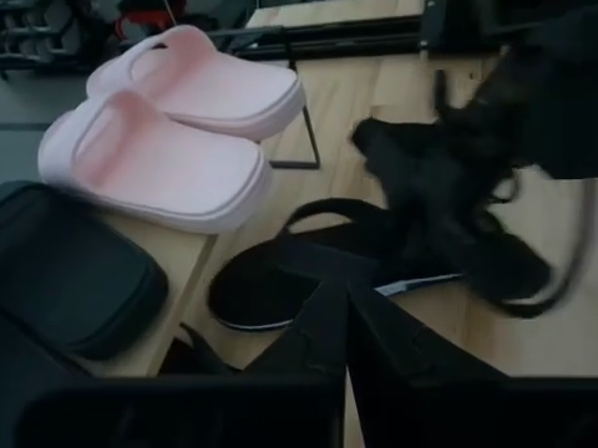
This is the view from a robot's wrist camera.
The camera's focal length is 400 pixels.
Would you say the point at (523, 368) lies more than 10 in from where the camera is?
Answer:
Yes.
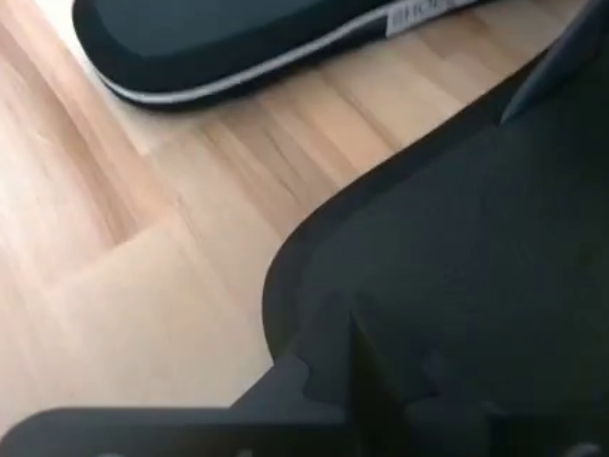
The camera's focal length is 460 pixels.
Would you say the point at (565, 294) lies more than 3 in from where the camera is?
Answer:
Yes.
